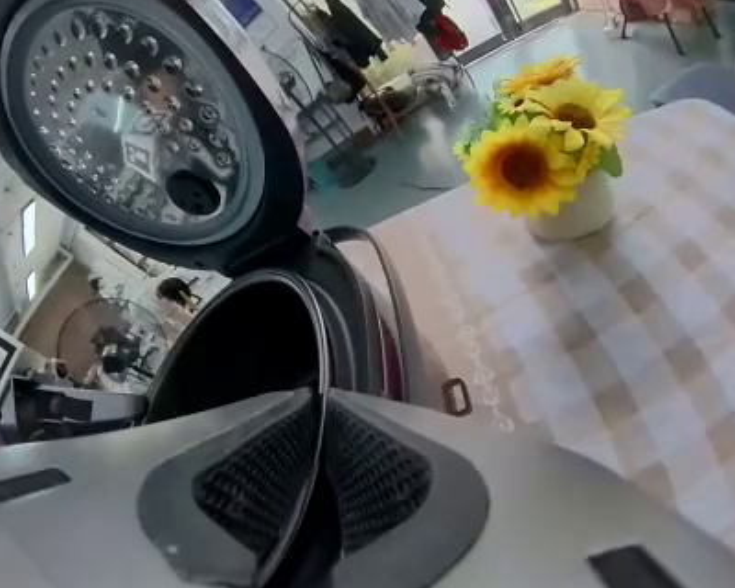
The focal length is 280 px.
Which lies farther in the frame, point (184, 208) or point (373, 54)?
point (373, 54)

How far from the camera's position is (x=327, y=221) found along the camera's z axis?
2270mm

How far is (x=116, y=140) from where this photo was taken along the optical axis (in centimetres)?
13.7

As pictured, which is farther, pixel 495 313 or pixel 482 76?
pixel 482 76

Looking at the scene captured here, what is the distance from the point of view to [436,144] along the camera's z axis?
1918 millimetres

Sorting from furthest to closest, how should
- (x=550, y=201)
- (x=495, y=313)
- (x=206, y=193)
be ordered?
(x=495, y=313) > (x=550, y=201) > (x=206, y=193)

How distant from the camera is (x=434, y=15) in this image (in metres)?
1.648

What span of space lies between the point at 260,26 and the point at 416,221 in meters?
2.912

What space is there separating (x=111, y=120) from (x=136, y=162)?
4.0 centimetres

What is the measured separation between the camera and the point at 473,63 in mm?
2300

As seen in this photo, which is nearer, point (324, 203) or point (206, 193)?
point (206, 193)

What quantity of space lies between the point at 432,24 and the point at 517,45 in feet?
3.348

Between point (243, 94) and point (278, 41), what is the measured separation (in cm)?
298.2

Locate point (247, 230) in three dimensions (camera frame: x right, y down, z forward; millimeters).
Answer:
(-92, -48, 196)

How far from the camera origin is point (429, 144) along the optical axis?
1979 mm

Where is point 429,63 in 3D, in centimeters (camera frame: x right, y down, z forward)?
(68.1, -220.0, 217.5)

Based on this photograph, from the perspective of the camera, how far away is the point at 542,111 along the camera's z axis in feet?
0.623

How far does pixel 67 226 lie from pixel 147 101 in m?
6.916

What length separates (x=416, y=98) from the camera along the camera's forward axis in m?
2.267

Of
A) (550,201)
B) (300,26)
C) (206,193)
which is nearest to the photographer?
(206,193)

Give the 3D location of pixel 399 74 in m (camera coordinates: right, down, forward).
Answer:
(0.385, -2.114, 2.239)

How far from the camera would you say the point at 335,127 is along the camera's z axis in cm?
259.7

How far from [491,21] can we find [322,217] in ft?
8.877
